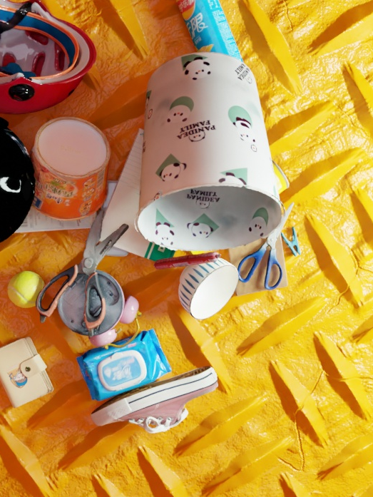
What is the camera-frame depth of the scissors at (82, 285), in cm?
112.9
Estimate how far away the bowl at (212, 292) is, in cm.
116.9
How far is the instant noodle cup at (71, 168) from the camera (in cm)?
108.0
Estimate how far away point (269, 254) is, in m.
1.180
